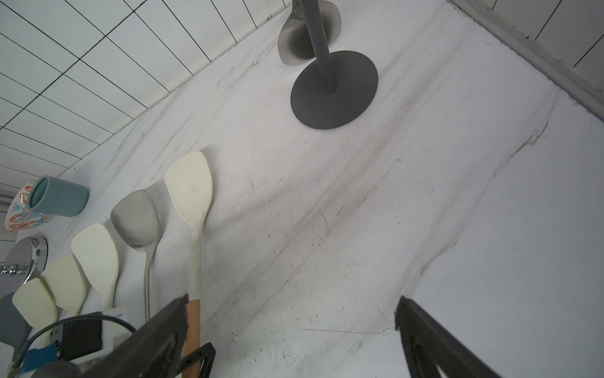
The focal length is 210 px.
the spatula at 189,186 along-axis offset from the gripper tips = 27.6 cm.
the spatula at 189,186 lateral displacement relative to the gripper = Left: 18.9 cm.
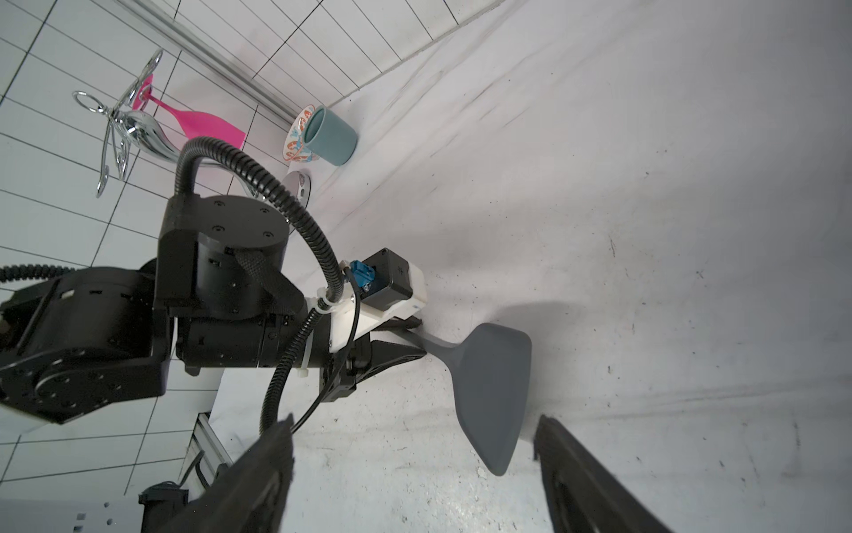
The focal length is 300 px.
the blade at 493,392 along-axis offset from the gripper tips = 10.8 cm.
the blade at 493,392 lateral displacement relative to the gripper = Right: 6.2 cm.
